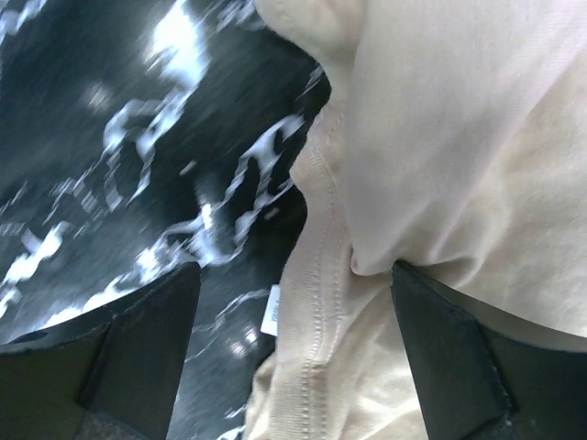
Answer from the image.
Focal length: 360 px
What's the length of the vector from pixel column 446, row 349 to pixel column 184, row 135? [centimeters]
about 11.8 centimeters
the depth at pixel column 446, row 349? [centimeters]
about 9.4 centimeters
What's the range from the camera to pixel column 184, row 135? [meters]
about 0.141 meters
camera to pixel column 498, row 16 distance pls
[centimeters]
about 9.9 centimeters
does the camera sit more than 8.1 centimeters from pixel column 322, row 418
yes
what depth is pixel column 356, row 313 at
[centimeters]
about 14.8 centimeters
